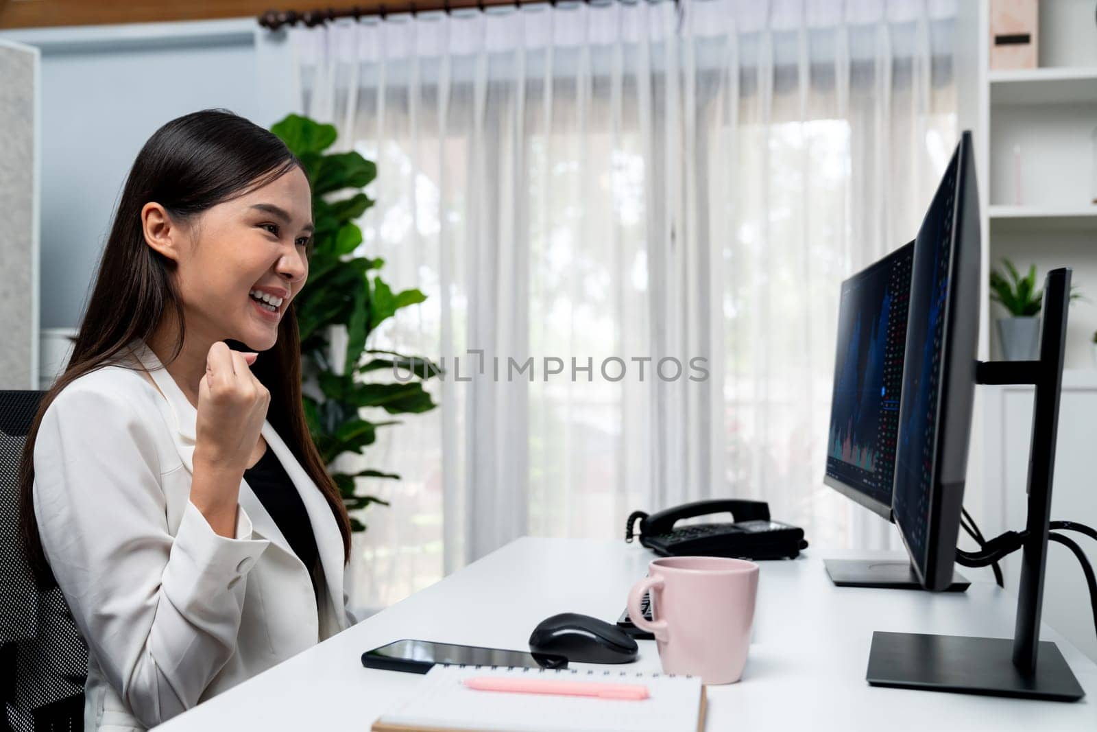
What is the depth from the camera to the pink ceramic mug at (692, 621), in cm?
71.6
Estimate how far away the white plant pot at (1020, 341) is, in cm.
234.2
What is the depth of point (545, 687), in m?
0.64
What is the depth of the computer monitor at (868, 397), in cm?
123.2
